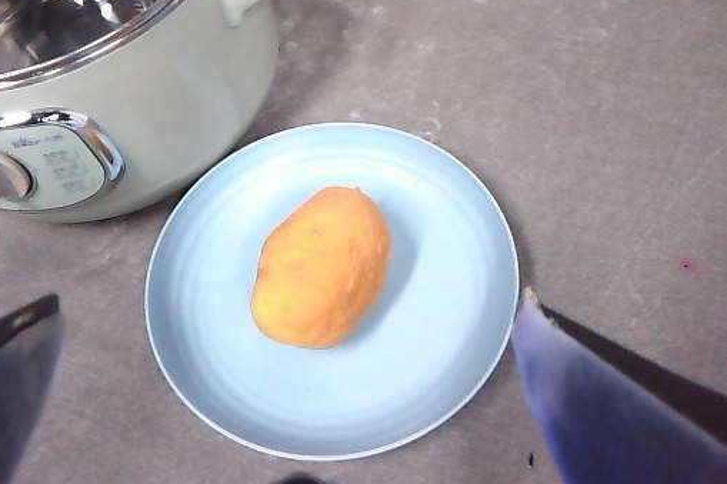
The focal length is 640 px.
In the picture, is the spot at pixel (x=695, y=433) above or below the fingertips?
below
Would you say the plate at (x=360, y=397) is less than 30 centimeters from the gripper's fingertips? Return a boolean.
true
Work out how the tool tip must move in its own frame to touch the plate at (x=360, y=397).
right by 4 centimeters, down by 14 centimeters and forward by 15 centimeters
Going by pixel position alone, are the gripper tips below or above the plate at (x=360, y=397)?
above
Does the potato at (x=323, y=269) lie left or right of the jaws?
right
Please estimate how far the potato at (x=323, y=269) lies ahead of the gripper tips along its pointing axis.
roughly 16 centimeters
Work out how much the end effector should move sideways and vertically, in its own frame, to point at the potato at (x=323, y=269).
right by 2 centimeters and down by 8 centimeters
